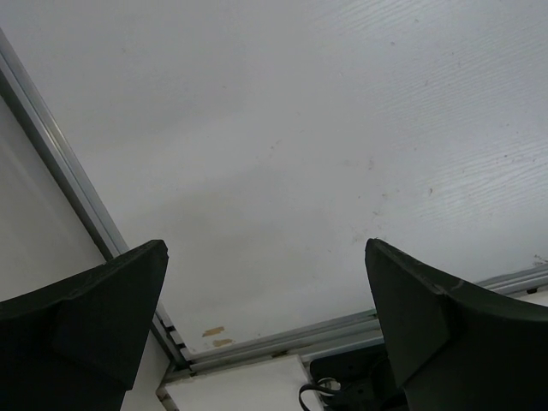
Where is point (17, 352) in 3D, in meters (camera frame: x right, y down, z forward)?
(-0.052, 0.029, 0.067)

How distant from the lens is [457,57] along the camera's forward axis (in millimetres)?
282

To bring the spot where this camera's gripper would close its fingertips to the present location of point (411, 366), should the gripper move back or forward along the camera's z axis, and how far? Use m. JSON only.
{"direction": "back", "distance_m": 0.048}

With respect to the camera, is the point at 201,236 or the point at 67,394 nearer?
the point at 67,394

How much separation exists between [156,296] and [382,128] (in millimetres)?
251

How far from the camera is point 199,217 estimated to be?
0.36 meters

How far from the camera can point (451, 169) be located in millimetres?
314

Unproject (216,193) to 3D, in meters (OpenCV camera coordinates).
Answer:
(-0.062, -0.017, 0.348)

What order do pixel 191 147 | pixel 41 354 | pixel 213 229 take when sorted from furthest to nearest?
pixel 213 229 → pixel 191 147 → pixel 41 354

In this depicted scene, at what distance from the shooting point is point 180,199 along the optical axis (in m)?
0.35

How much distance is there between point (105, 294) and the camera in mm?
100

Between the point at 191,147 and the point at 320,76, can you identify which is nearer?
the point at 320,76

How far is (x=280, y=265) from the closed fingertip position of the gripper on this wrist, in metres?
0.22

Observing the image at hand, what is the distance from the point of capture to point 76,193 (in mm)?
399

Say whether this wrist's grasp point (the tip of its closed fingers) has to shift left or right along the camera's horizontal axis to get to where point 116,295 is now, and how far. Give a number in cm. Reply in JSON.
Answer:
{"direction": "left", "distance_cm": 4.5}

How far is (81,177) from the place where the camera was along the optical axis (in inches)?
14.32

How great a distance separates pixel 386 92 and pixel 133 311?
0.27 metres

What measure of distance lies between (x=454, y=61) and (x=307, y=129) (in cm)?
13.7

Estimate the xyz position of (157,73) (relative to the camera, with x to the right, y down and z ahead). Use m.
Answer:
(-0.112, -0.128, 0.312)

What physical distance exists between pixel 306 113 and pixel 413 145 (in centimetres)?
10.4

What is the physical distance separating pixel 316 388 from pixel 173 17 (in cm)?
43.4

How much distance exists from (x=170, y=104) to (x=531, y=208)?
0.36 metres

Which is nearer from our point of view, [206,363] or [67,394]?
[67,394]

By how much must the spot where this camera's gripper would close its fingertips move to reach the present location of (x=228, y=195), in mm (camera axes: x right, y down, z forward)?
(-44, -31, 198)

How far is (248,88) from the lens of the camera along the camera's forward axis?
1.011 feet

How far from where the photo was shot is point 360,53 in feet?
0.95

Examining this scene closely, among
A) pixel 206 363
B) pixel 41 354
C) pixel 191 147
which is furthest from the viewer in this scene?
pixel 206 363
